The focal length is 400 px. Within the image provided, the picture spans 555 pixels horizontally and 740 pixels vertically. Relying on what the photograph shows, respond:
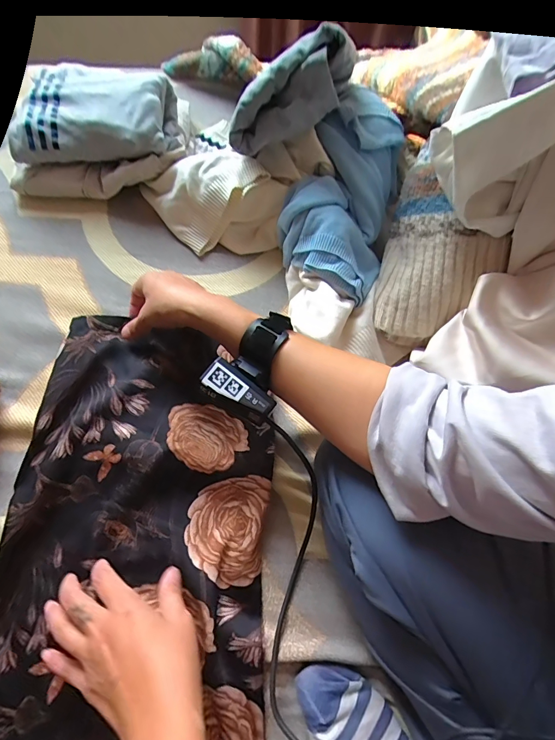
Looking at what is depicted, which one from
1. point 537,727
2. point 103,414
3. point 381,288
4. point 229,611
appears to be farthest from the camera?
point 381,288

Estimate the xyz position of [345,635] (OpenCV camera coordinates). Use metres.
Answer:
(0.067, 0.262, 0.393)

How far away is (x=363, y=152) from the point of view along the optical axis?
483 millimetres

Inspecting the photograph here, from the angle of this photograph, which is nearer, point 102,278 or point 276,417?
point 276,417

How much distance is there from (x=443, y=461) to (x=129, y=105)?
56.0cm

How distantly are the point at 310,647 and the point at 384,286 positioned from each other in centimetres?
38.8

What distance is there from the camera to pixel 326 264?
1.507 ft

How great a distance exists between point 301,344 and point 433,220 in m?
0.21

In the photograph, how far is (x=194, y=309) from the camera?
0.38m

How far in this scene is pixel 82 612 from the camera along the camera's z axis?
1.022ft

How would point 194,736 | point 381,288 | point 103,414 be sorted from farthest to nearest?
point 381,288 → point 103,414 → point 194,736

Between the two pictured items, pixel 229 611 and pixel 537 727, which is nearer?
pixel 537 727

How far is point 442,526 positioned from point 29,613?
376 millimetres

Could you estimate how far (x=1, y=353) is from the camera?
0.47 m

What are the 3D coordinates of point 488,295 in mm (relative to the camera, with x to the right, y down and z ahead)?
(206, -72, 388)

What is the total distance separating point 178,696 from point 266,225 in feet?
1.65

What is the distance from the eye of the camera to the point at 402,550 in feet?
1.04

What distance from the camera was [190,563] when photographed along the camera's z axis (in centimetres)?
38.3

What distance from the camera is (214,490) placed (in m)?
0.42

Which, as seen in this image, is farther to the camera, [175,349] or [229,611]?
[175,349]

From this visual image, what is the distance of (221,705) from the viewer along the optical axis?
1.112 ft

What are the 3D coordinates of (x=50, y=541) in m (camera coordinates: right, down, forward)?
(-0.221, 0.167, 0.389)

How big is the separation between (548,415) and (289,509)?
0.892 ft
